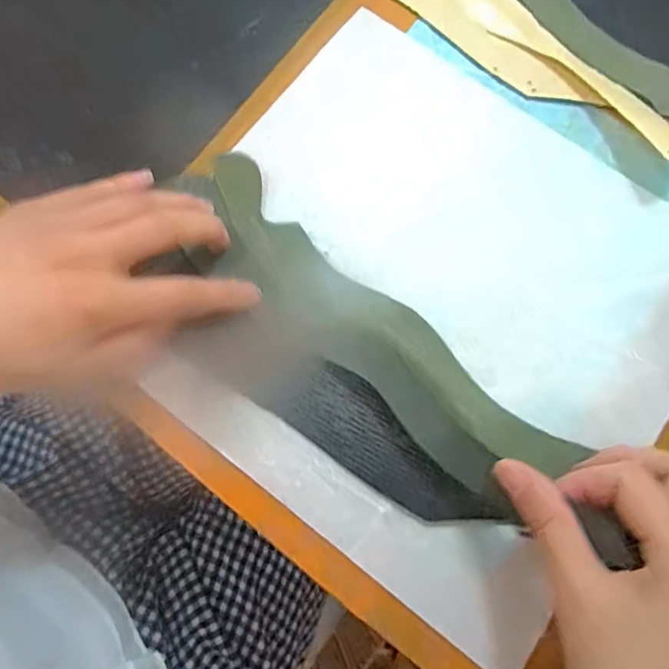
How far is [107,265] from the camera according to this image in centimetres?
23.5

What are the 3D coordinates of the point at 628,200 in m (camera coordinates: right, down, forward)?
(0.169, -0.078, 0.315)

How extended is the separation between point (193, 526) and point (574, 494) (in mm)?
299

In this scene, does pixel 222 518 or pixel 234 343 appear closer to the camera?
pixel 234 343

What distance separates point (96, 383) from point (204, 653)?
25.4 centimetres

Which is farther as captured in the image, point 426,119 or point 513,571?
point 426,119

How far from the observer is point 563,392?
289mm

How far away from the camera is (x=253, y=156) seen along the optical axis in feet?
0.987

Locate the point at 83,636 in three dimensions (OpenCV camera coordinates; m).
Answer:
(-0.159, 0.190, 0.346)

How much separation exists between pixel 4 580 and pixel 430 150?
364mm

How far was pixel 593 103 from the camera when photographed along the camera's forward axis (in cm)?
32.1

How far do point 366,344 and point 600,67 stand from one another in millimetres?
227

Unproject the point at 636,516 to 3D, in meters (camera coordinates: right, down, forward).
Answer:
(0.116, 0.070, 0.220)

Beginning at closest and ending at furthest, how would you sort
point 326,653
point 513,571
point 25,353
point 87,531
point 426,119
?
point 25,353 → point 513,571 → point 426,119 → point 87,531 → point 326,653

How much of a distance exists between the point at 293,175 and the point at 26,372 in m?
0.172

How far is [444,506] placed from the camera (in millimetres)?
272

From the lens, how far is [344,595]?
0.264m

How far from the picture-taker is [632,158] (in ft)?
1.041

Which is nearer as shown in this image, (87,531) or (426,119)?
(426,119)

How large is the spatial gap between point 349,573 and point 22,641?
211 millimetres

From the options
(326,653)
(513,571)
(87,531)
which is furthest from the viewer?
(326,653)

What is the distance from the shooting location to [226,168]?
29.8cm

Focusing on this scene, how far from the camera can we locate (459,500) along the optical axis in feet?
0.889
